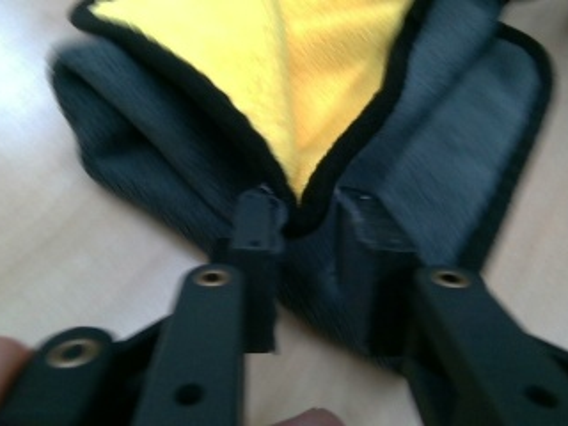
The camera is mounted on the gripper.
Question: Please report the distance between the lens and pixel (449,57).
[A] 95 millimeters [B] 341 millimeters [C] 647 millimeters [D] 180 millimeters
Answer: [D]

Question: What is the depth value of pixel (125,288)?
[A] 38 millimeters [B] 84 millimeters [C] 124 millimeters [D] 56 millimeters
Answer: [C]

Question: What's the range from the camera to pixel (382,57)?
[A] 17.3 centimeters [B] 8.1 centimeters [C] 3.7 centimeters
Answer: [A]

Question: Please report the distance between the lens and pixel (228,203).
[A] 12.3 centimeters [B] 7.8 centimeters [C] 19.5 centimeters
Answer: [A]

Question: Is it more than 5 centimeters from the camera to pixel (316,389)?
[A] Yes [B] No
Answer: [A]

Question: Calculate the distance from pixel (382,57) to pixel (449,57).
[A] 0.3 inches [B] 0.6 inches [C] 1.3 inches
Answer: [C]

